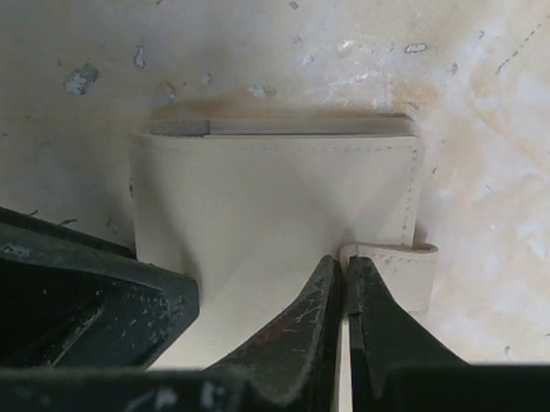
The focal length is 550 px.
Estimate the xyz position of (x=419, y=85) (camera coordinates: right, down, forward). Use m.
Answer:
(0.041, -0.034, 0.149)

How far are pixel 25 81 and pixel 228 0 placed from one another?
52 millimetres

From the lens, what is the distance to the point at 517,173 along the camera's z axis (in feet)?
0.537

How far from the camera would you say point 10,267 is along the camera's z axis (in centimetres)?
9.4

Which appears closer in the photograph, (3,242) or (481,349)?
(3,242)

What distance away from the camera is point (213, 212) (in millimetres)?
148

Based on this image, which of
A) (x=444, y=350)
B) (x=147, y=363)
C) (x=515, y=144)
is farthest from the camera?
(x=515, y=144)

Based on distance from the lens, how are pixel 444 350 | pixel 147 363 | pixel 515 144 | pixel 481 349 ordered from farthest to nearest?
pixel 481 349
pixel 515 144
pixel 147 363
pixel 444 350

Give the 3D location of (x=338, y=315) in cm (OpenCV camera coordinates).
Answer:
(1.3, 2.2, 11.0)

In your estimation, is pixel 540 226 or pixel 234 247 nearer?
pixel 234 247

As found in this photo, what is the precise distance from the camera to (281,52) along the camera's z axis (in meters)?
0.143

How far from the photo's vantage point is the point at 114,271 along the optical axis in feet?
0.378

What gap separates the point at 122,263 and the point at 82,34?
0.190ft

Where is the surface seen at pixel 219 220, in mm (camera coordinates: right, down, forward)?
(-14, 4, 149)

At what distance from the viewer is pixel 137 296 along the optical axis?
12.3cm

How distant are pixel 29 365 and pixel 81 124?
6.6 cm

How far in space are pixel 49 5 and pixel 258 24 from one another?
4.8 centimetres

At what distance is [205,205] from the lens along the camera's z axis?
147 millimetres

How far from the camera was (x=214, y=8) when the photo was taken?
0.137 m

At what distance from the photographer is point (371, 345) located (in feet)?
0.280

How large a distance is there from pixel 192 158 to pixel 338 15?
0.052 metres

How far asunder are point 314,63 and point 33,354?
9.2 centimetres

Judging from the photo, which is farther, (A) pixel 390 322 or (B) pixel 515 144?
(B) pixel 515 144
